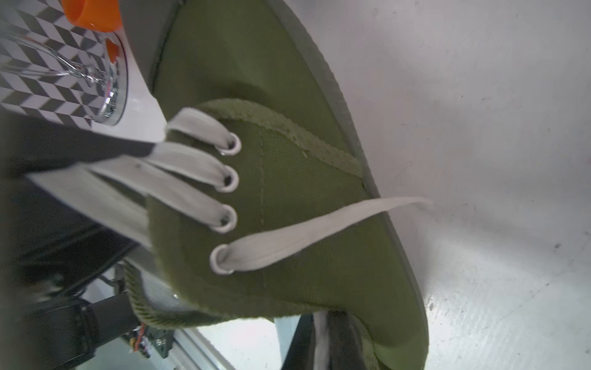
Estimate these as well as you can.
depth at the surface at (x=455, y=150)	0.13 meters
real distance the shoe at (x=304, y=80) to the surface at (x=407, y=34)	0.10 meters
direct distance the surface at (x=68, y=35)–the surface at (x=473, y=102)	0.55 meters
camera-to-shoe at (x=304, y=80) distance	0.09 meters
